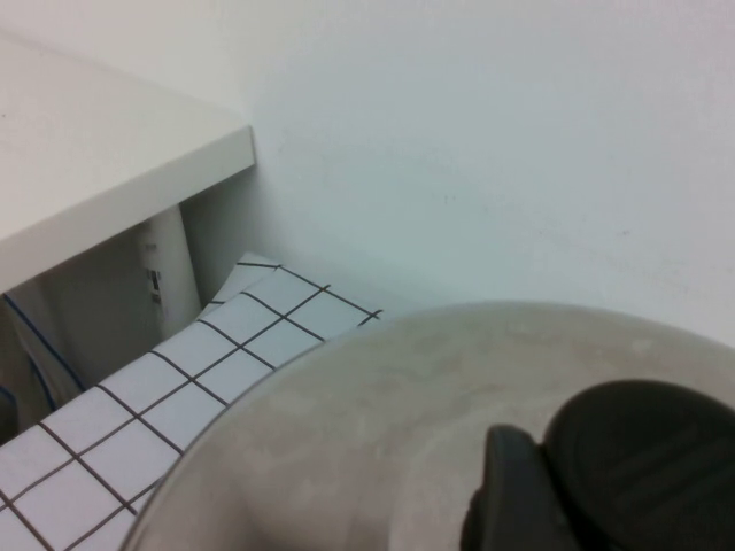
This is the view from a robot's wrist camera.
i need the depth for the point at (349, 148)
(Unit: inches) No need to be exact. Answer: 18 in
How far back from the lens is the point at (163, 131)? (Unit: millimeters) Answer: 511 mm
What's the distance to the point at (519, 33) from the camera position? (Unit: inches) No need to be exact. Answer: 14 in
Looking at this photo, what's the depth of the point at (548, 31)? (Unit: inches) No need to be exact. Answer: 14 in
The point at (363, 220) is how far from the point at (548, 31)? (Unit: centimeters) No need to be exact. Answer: 19 cm
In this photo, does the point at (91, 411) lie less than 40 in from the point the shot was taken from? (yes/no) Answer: yes
